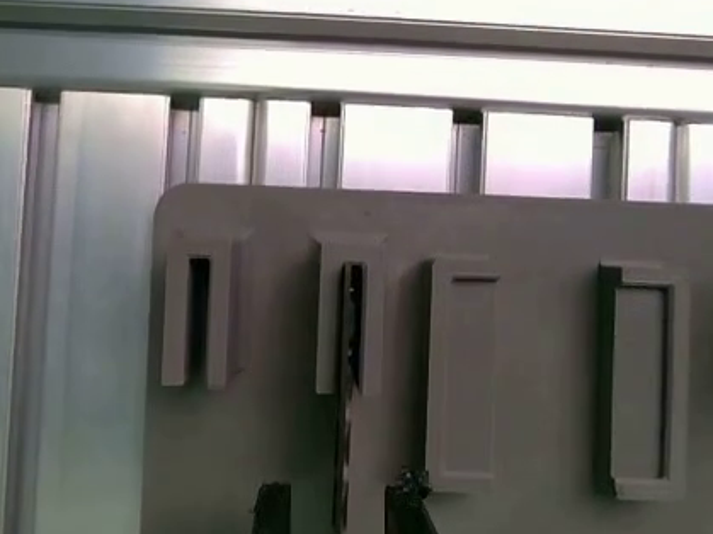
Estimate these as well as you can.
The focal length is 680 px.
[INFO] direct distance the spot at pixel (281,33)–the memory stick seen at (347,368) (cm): 9
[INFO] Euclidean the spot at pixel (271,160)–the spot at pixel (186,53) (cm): 4
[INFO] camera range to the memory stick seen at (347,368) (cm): 16
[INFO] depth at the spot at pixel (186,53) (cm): 18
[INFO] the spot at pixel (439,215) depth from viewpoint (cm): 18
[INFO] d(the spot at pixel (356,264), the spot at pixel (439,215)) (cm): 3
